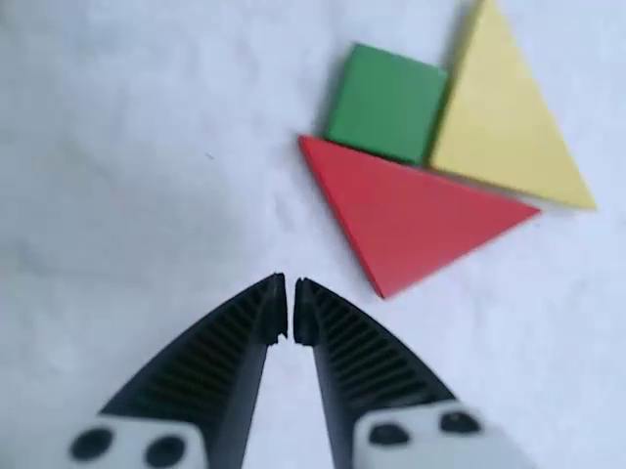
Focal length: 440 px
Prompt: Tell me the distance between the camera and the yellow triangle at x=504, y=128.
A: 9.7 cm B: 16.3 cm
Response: B

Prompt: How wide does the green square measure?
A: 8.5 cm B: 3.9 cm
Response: B

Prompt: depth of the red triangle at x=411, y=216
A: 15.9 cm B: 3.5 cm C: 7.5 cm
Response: A

